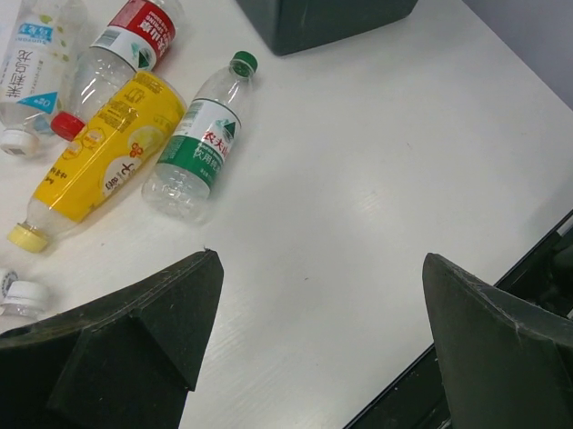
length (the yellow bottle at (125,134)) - 8.4 inches
